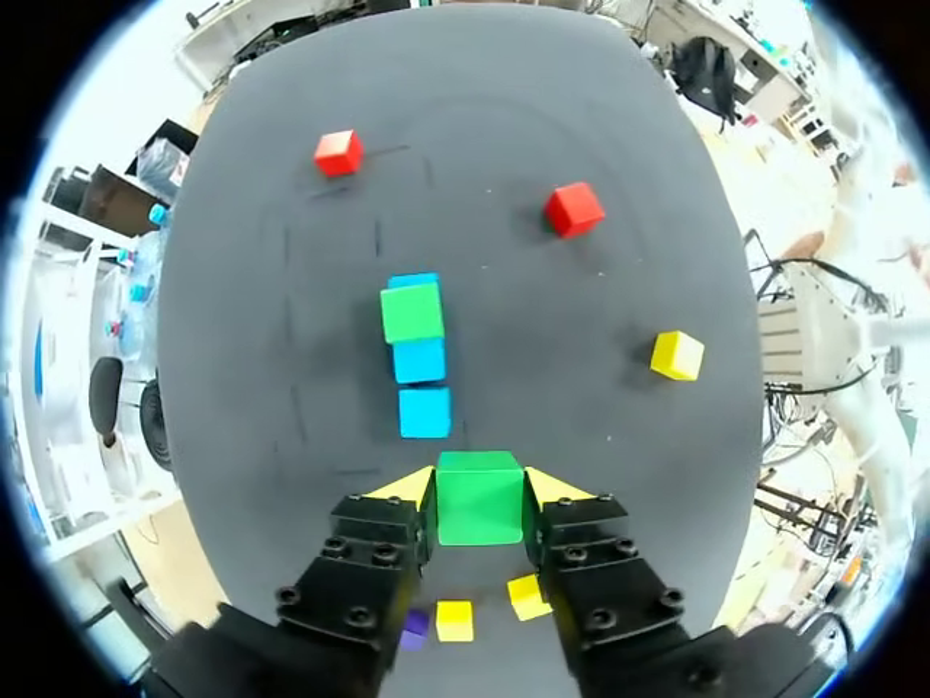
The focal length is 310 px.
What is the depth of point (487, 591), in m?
0.210
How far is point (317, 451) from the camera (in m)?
0.209
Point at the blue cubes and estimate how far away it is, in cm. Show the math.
Pixel: (425, 413)
Endpoints: (398, 412), (451, 412)
Span in pixels = 451 − 398 = 53 px
Real span ≈ 3.3 cm
Distance = focal length × real span ÷ span in pixels = 310 × 3.3 ÷ 53 = 19.3 cm
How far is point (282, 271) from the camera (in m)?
0.213
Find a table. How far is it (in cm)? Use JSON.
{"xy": [275, 306], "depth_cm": 21.2}
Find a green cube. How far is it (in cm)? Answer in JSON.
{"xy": [480, 511], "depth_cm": 10.0}
